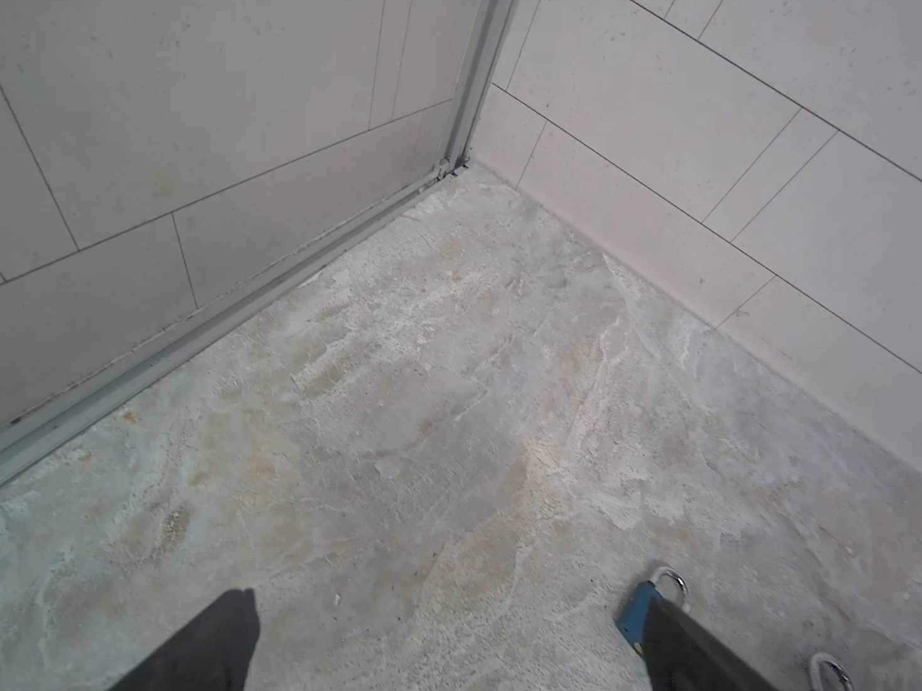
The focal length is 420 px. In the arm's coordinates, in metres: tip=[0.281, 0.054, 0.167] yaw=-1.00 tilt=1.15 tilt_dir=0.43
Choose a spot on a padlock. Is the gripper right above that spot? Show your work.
Padlock: at (633, 609)
Going straight down, the gripper lands at: (348, 677)
Error right in the picture ≈ 0.176 m
Error up in the picture ≈ 0.035 m
Picture right, in the arm's axes = (cos(yaw), sin(yaw)) = (cos(-1.00), sin(-1.00)) = (0.540, -0.841)
Picture up, in the arm's axes = (-sin(yaw), cos(yaw)) = (0.841, 0.540)
Move = error right × picture right + error up × picture up = 0.176 × (0.540, -0.841) + 0.035 × (0.841, 0.540) = (0.124, -0.129) m
Goal = tip + move = (0.281, 0.054) + (0.124, -0.129) = (0.405, -0.075) m
Length of the move = √(0.124² + (-0.129)²) = 0.179 m
Lined up (within 0.02 m)? 0.179 ≥ 0.02, so no
